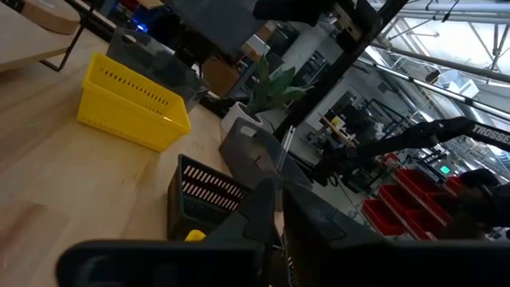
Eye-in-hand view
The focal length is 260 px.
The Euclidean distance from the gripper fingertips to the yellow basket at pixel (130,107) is 12.1 in.
